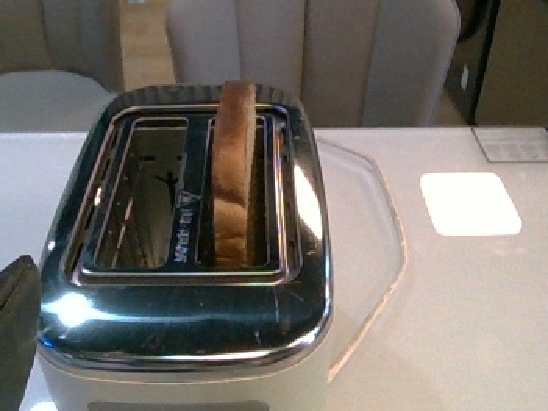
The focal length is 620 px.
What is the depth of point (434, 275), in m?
0.564
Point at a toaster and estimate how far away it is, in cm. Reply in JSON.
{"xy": [191, 385], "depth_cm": 27.4}
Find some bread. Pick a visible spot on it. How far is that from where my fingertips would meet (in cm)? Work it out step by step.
Where the fingertips would meet: at (292, 283), depth ~ 10.0 cm
Bread: at (238, 167), depth ~ 33.0 cm
Ahead = object depth - fingertip depth = 33.0 - 10.0 = 23.0 cm
Right of the fingertips ~ -1.1 cm
Down from the fingertips ~ -1.0 cm
Straight-line distance = sqrt(ahead**2 + right**2 + down**2) = sqrt(23.0**2 + (-1.1)**2 + (-1.0)**2) = 23.0 cm
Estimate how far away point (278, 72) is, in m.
1.157
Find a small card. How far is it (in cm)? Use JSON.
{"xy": [540, 142], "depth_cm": 72.8}
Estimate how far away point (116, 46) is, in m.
1.421
